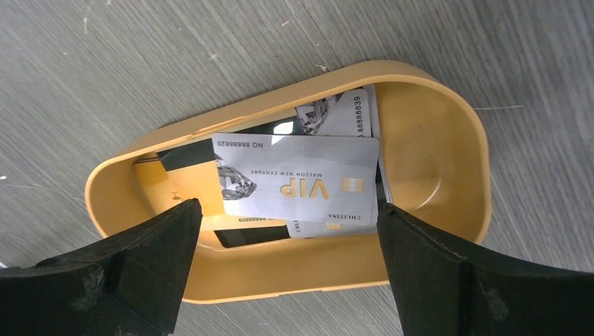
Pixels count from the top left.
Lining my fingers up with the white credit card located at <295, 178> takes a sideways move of 0.4 centimeters right.
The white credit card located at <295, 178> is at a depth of 16.3 centimeters.
